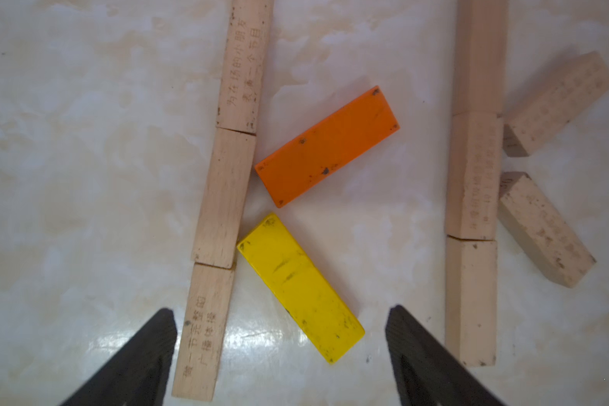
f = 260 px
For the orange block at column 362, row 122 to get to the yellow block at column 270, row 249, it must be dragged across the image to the left.
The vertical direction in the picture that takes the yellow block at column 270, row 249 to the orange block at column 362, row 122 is up.
